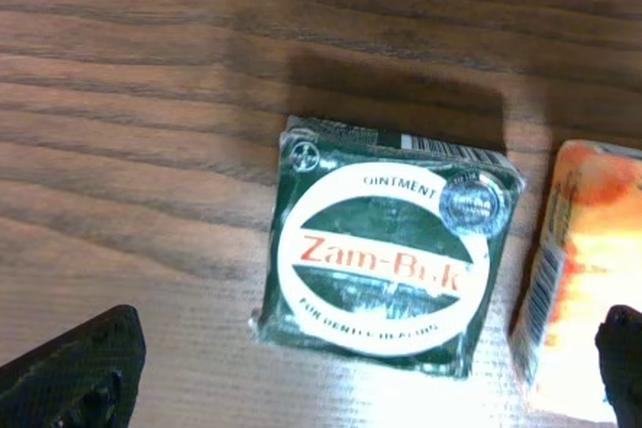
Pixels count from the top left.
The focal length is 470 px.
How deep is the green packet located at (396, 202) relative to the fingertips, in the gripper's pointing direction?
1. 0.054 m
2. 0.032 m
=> 2
